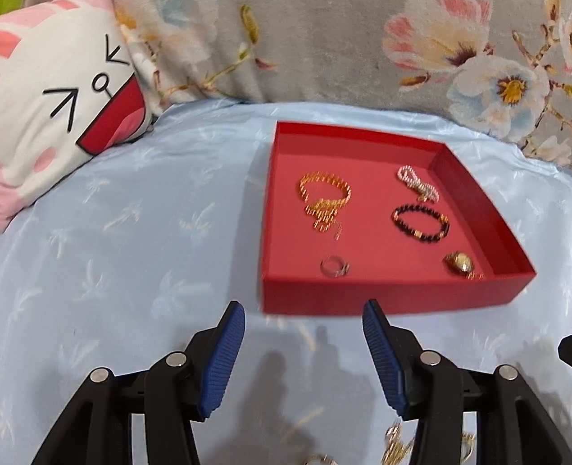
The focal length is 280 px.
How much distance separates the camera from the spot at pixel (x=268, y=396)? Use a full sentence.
The camera is separated from the spot at pixel (x=268, y=396) by 15.3 centimetres.
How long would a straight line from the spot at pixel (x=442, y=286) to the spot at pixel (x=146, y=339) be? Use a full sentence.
In the real scene, the spot at pixel (x=442, y=286) and the spot at pixel (x=146, y=339) are separated by 21.5 centimetres, point to point.
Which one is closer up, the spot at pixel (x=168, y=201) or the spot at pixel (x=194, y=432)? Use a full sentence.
For the spot at pixel (x=168, y=201) versus the spot at pixel (x=194, y=432), closer to the camera is the spot at pixel (x=194, y=432).
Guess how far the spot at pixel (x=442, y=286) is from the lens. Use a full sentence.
From the viewpoint of this photo, the spot at pixel (x=442, y=286) is 17.0 centimetres away.
